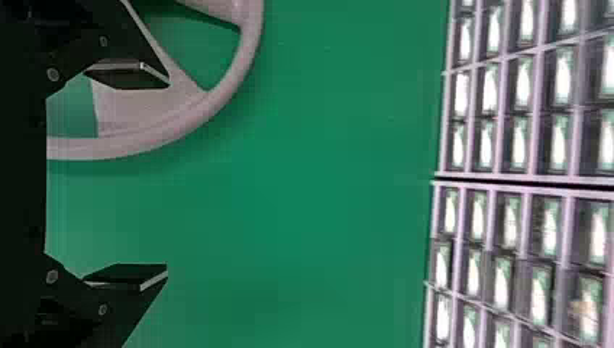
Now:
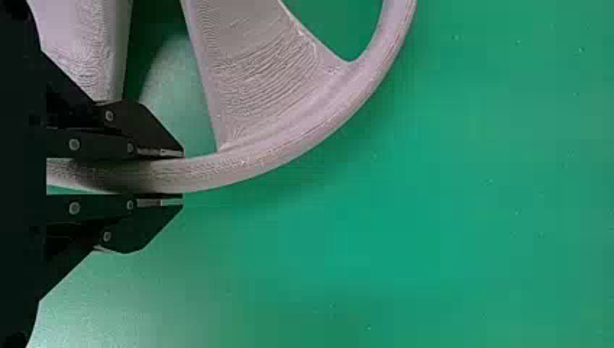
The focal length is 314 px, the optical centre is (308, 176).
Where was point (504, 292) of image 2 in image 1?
[313, 214]
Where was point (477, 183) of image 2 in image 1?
[295, 144]
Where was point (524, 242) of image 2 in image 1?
[328, 183]
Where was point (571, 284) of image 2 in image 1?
[359, 209]
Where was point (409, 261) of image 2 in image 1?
[246, 196]
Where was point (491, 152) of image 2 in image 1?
[306, 124]
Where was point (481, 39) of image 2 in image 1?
[300, 44]
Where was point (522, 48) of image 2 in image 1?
[330, 52]
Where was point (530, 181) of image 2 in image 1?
[333, 143]
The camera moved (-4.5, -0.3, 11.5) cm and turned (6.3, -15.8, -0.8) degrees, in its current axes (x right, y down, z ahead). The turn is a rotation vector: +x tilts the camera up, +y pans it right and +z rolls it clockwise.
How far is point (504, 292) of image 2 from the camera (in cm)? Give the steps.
In image 1: (313, 214)
Lens distortion: small
With the camera's turn undone = (313, 214) rotated by (-6.3, 15.8, 0.8) degrees = (403, 253)
Parallax in x = 403 - 504 = -101 px
Pixels from centre = 403 - 308 = 95 px
Depth = (focal length * move right - pixels from centre * move ahead) / parallax = (314 * (-4.5) - 95 * 11.5) / (-101) = (-1413 - 1092.5) / (-101) = -2505.5 / (-101) = 24.8 cm
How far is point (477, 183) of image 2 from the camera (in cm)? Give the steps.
In image 1: (295, 144)
Lens distortion: small
With the camera's turn undone = (295, 144) rotated by (-6.3, 15.8, 0.8) degrees = (383, 179)
Parallax in x = 383 - 477 = -94 px
Pixels from centre = 383 - 308 = 75 px
Depth = (focal length * move right - pixels from centre * move ahead) / parallax = (314 * (-4.5) - 75 * 11.5) / (-94) = (-1413 - 862.5) / (-94) = -2275.5 / (-94) = 24.2 cm
